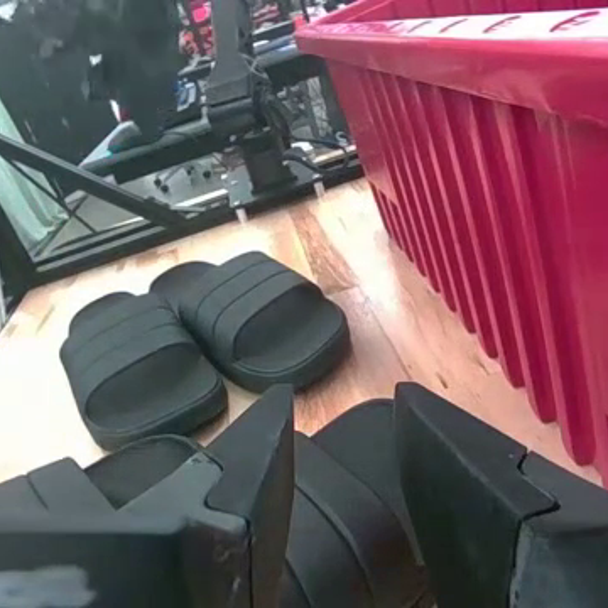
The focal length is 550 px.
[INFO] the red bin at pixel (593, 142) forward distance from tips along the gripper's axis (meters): 0.048
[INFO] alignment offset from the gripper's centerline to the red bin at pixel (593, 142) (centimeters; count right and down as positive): (+6.5, -4.6)
